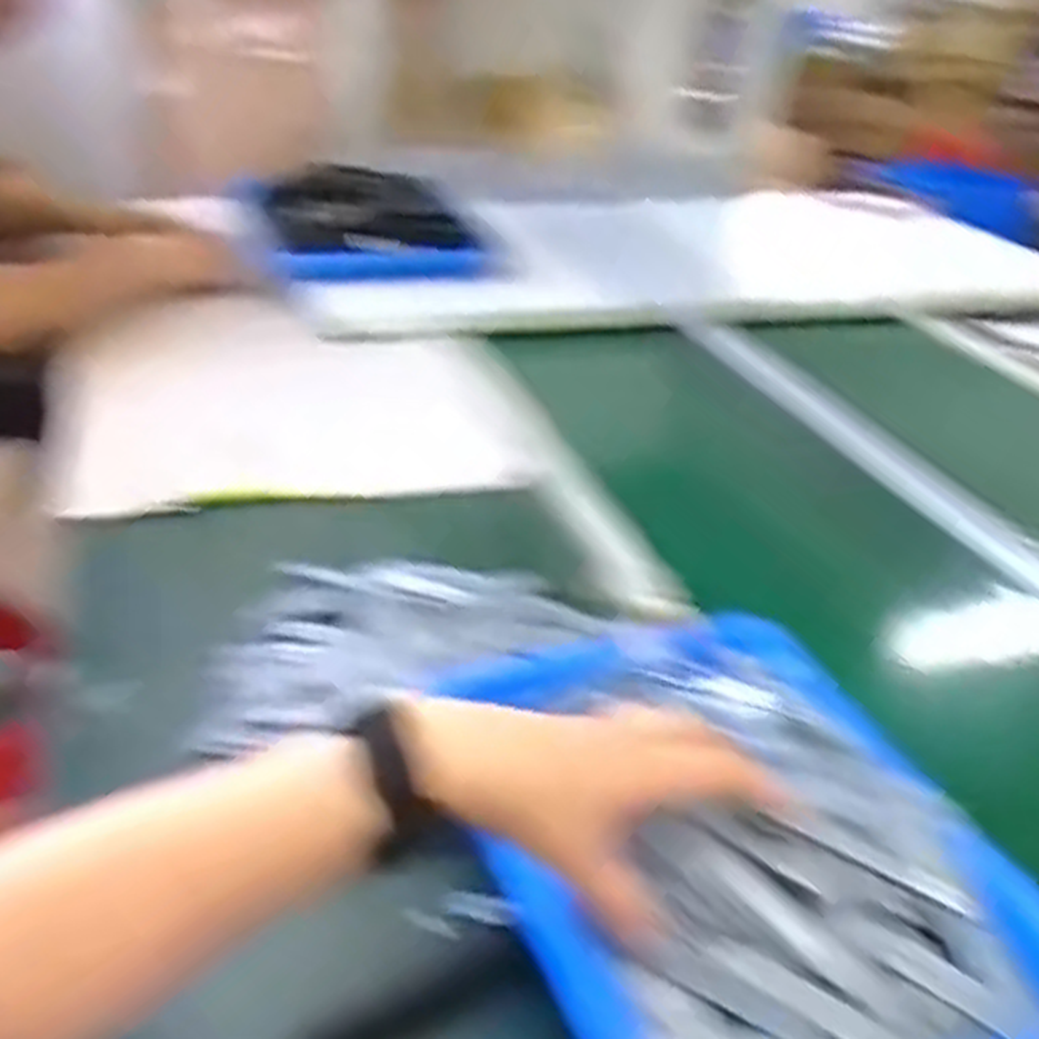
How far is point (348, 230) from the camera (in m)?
1.466
